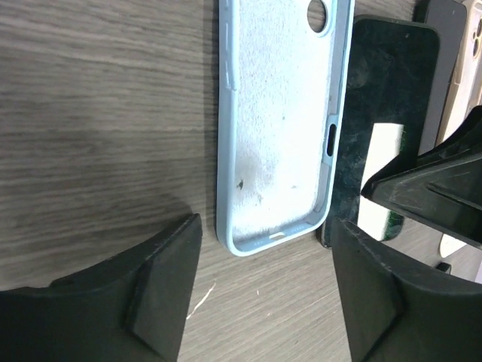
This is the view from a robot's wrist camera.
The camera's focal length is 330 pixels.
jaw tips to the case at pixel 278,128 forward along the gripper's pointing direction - 0.045 m
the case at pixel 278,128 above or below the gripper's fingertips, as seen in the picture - above
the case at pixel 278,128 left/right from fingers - right by 0.008 m
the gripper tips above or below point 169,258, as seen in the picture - above
